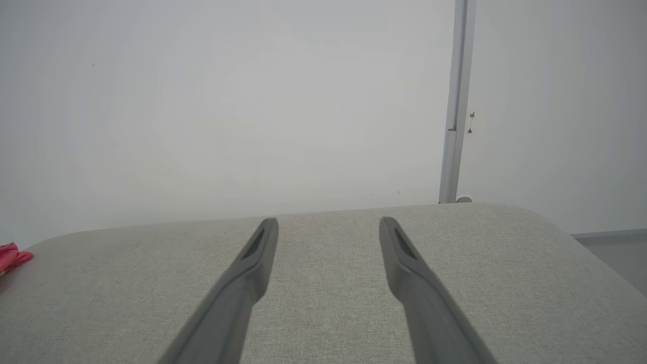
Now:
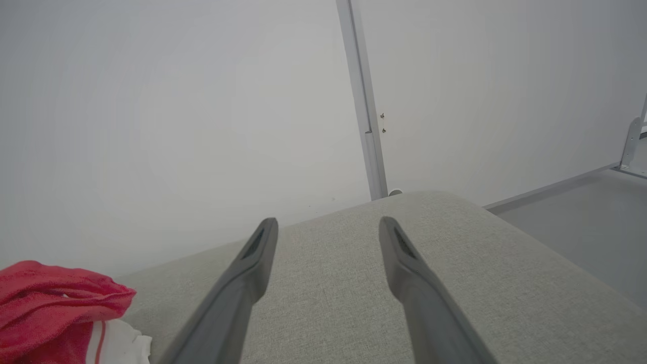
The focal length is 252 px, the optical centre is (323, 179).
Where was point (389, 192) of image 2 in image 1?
[457, 197]
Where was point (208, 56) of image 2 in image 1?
[309, 25]
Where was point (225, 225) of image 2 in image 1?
[289, 194]
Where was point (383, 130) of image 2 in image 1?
[469, 131]
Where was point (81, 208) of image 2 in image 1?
[171, 151]
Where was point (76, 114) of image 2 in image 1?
[181, 65]
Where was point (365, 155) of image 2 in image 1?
[444, 153]
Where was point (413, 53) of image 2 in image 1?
[525, 51]
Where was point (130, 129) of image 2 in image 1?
[225, 87]
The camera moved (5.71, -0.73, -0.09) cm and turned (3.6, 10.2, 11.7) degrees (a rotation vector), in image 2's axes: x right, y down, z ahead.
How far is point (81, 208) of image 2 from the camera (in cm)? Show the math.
Match in image 1: (171, 151)
Lens distortion: too large to triangulate
Depth ≈ 53.3 cm
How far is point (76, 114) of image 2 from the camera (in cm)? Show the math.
Match in image 1: (181, 65)
Lens distortion: too large to triangulate
Depth ≈ 48.4 cm
